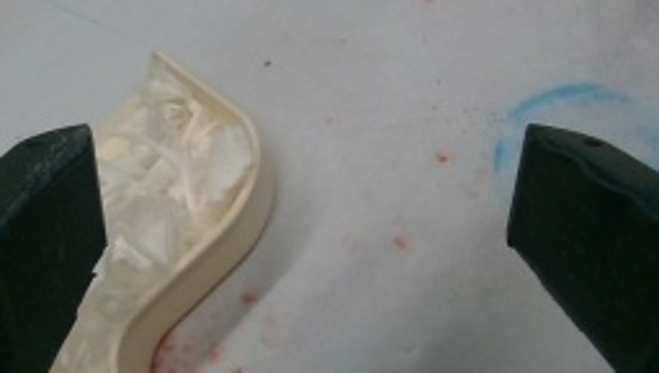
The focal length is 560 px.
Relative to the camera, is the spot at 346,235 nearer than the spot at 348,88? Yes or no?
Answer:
yes
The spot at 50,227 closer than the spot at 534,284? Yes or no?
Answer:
yes
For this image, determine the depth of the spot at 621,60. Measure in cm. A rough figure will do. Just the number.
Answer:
17
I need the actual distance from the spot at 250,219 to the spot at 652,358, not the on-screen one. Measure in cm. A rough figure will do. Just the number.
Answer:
10
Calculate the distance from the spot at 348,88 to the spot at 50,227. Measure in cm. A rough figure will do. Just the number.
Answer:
13
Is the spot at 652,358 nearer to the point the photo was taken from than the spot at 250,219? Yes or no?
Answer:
yes
